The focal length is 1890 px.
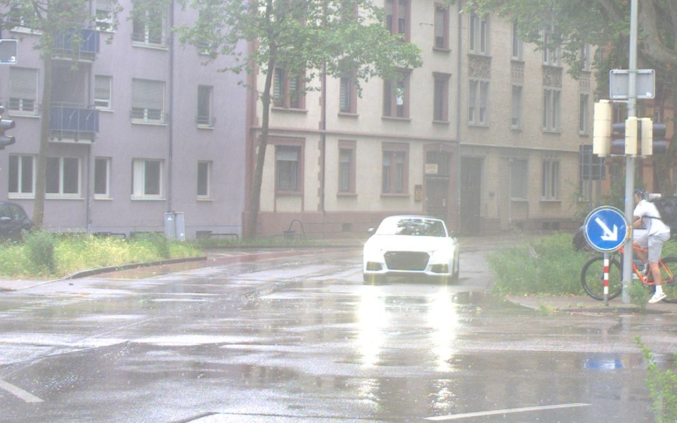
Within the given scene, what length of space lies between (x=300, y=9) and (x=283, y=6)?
877 cm

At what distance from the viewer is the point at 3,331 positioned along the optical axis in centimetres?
3017

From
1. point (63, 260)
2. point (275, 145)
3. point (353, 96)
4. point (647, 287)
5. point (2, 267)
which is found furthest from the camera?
point (353, 96)

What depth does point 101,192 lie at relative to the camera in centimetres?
6520

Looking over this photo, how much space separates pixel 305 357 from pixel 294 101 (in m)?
58.6

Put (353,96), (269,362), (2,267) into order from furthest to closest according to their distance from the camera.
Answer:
(353,96) → (2,267) → (269,362)

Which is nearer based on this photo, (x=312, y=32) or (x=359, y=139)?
(x=312, y=32)

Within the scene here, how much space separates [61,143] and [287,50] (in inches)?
483

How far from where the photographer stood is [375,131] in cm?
7970

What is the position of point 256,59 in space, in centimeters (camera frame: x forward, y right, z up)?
(7264, -314, 580)

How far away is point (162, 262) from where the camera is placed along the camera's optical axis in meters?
43.0

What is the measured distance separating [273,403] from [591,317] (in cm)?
1510

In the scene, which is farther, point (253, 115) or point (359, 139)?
point (359, 139)

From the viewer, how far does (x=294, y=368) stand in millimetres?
15764

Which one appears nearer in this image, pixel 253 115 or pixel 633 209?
pixel 633 209

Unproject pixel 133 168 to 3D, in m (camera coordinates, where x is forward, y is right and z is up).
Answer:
(66.62, -7.21, 1.49)

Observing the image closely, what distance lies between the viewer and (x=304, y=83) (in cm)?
7508

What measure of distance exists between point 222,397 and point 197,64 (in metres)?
56.9

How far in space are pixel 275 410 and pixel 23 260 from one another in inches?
940

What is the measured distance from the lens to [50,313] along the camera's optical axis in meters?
30.3

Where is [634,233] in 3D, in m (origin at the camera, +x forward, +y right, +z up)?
(27.49, 4.32, -0.32)

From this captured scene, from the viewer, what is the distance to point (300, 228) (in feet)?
246

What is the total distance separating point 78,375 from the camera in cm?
3020
